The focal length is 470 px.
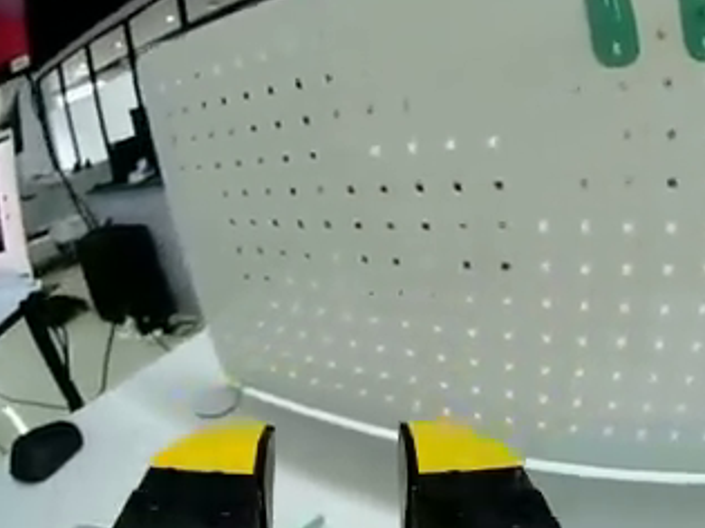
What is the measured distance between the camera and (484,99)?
24.5 centimetres

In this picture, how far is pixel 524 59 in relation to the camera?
223 millimetres

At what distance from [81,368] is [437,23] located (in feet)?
8.108

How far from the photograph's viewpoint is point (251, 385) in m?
0.495

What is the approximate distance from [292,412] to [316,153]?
0.274 meters

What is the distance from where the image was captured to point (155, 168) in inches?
103.21

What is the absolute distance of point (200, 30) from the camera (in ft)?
1.089

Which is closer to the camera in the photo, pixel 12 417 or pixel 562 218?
pixel 562 218

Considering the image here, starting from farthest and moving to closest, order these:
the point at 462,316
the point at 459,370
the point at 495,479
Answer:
1. the point at 459,370
2. the point at 462,316
3. the point at 495,479

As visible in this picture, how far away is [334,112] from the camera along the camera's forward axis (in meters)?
0.301

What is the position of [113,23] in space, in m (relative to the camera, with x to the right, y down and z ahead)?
(-2.812, -2.741, 4.487)

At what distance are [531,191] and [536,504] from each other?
0.215 meters

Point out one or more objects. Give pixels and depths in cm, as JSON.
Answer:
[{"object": "white pegboard", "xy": [576, 211], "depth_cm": 24.4}]

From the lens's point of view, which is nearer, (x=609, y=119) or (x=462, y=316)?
(x=609, y=119)

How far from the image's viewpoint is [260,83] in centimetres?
32.2

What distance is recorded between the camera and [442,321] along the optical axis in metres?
0.326

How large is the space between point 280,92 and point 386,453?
0.307 metres

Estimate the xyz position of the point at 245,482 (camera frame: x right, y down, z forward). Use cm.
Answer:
(-2.0, 4.2, 8.2)
